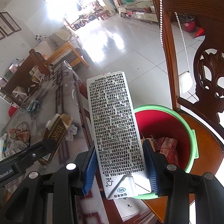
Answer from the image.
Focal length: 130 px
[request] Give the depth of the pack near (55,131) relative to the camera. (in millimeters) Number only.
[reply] 174
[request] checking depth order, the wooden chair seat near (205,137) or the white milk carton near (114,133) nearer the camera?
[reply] white milk carton
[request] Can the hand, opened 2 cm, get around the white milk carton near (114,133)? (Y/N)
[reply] N
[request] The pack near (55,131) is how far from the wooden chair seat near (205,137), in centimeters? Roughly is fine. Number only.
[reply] 55
